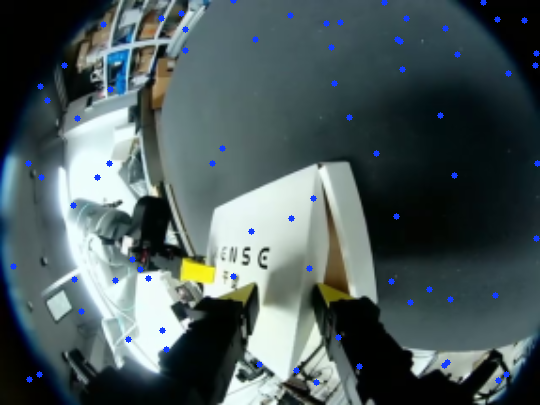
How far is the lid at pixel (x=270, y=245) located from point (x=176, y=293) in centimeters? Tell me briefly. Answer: Around 343.1 centimeters, point to point.
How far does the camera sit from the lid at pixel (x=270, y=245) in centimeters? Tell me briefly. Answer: I'd estimate 13.3 centimeters.
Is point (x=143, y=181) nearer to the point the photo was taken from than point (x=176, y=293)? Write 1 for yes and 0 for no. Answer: 1
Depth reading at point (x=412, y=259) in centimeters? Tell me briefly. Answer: The camera is 11.5 centimeters from point (x=412, y=259).
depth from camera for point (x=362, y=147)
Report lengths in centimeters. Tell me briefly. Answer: Close to 11.9 centimeters.
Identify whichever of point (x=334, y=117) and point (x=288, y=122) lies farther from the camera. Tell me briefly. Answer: I think point (x=288, y=122).
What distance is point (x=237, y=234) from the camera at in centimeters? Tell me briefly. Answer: Depth: 17.6 centimeters.
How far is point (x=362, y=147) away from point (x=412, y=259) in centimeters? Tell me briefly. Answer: ~10.0 centimeters
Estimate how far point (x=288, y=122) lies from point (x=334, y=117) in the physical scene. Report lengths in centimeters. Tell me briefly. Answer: They're about 5.0 centimeters apart.
